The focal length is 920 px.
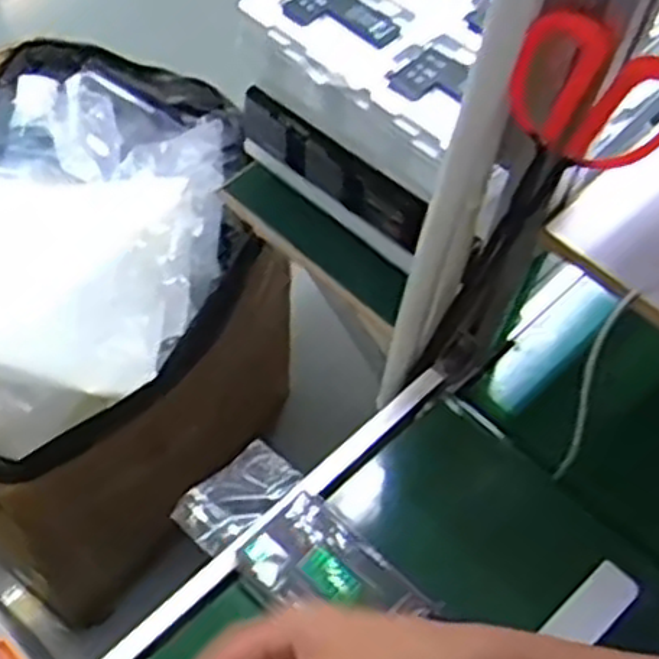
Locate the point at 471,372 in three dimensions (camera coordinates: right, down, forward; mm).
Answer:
(131, 41, 889)

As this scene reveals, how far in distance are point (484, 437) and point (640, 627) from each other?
188 mm

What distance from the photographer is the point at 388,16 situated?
2.713ft

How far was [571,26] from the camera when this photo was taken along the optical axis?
555 mm

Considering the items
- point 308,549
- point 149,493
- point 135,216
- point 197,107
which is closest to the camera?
point 308,549

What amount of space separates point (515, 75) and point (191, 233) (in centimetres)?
66.8

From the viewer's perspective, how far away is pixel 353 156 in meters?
0.86

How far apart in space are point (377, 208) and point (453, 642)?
1.628ft

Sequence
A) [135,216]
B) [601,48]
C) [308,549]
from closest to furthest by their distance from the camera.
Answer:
[601,48]
[308,549]
[135,216]

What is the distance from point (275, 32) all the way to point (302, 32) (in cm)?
2.6

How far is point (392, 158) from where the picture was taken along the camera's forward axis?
811 mm

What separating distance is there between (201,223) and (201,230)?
24mm

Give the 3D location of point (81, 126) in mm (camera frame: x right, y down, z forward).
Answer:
(-328, -269, 1198)

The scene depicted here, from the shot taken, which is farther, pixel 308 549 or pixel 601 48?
pixel 308 549

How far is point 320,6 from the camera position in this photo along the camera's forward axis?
840 millimetres

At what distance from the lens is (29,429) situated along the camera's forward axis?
101.3cm

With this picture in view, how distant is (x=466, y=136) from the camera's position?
61.5 centimetres

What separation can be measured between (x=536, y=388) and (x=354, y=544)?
29.0 cm

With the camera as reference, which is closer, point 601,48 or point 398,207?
point 601,48

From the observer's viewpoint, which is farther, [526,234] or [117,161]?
[117,161]

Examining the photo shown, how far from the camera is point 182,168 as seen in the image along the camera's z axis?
45.75 inches

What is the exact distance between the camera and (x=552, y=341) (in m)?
0.91

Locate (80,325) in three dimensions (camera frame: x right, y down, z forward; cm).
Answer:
(-27.9, -0.4, 100.6)
